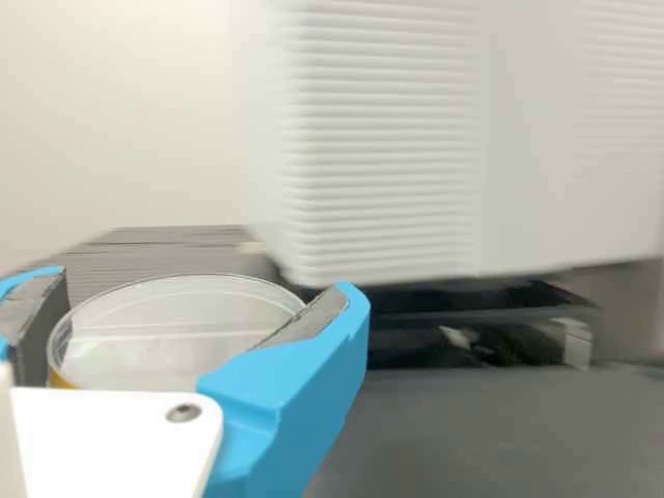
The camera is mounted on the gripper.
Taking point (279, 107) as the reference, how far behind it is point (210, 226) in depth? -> Roughly 0.615 metres.
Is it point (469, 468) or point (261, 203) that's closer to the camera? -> point (469, 468)
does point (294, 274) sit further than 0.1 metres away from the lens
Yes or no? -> yes
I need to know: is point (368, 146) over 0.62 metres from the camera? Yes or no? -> no
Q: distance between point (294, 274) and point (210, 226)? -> Estimated: 0.637 metres.
